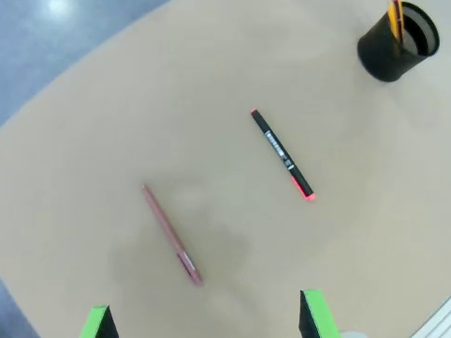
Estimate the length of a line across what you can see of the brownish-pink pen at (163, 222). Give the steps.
Physical span ≈ 14.1 cm
Opposite edges: (143, 186), (199, 284)
Apparent span = √((199 - 143)² + (284 - 186)²) = 113 px
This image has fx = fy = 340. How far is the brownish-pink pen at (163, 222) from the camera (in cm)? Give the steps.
Depth = focal length · physical span / apparent span = 340 · 14.1 / 113 = 42.4 cm
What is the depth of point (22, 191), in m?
0.422
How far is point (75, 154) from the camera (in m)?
0.421
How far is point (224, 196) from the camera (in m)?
0.421
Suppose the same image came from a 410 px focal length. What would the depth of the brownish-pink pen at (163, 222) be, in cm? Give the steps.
Depth = focal length · physical span / apparent span = 410 · 14.1 / 113 = 51.2 cm
